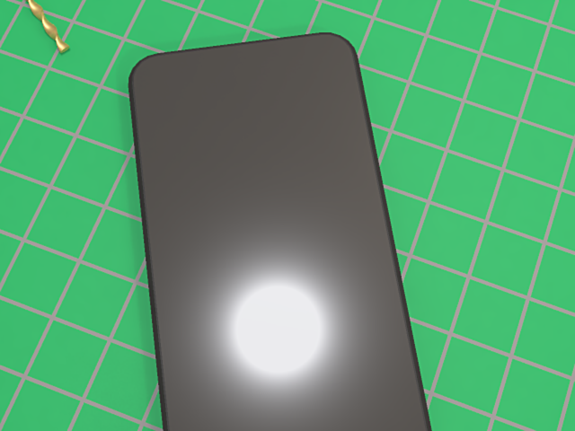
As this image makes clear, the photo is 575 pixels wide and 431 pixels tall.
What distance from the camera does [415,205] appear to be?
265 millimetres

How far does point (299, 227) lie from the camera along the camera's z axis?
254 mm

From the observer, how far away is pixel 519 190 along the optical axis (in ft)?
0.876

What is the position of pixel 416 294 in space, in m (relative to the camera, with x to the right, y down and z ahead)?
(0.038, 0.023, 0.256)

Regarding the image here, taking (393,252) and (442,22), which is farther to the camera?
(442,22)

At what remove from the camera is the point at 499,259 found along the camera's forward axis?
0.260 metres

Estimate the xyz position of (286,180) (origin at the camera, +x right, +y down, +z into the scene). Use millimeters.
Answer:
(0, -10, 259)

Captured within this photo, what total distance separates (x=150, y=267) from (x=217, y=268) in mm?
19

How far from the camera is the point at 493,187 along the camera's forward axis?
267 millimetres

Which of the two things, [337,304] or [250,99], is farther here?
[250,99]

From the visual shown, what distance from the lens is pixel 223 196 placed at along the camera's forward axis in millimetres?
257

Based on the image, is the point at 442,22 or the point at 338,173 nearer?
the point at 338,173

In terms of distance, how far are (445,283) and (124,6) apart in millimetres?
137

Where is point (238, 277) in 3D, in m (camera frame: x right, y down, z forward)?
(-0.014, 0.018, 0.249)

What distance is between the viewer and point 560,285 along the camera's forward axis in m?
0.257

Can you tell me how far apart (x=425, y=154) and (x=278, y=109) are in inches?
1.89

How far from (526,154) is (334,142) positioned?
61 millimetres

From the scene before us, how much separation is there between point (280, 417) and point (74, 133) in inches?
4.30

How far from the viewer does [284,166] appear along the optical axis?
0.260 metres

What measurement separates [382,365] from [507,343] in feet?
0.128

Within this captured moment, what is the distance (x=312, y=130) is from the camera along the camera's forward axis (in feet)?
0.866
